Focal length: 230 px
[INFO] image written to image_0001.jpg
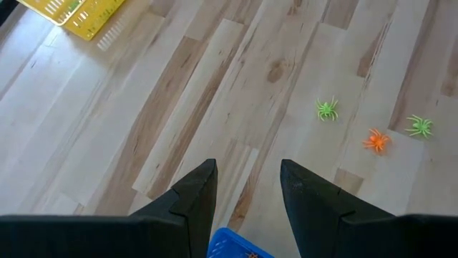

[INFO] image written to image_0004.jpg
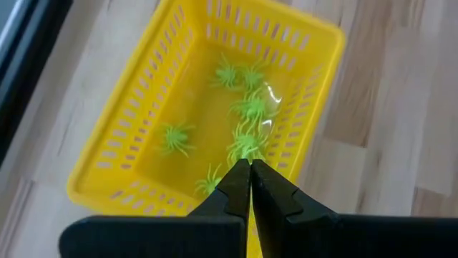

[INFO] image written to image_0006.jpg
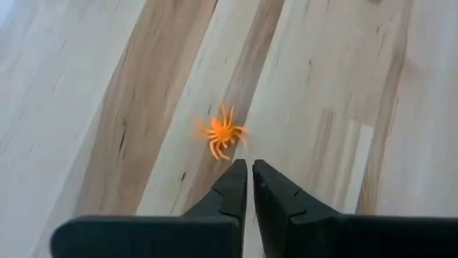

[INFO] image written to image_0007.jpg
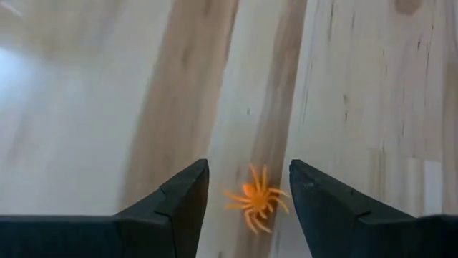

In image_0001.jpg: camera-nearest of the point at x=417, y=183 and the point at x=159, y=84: the point at x=417, y=183
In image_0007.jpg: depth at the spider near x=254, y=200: 126 millimeters
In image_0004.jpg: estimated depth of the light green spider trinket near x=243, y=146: 176 millimeters
